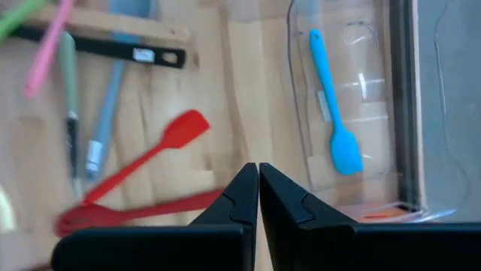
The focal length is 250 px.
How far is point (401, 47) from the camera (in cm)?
34.1
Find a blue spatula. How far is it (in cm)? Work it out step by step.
Location: (336, 113)
Edge pixels: (314, 29), (350, 175)
Apparent span = √((350 - 314)² + (175 - 29)²) = 150 px
Physical span ≈ 21.1 cm
Depth = focal length · physical span / apparent span = 250 · 21.1 / 150 = 35.2 cm
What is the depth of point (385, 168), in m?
0.362
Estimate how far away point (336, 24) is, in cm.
34.1
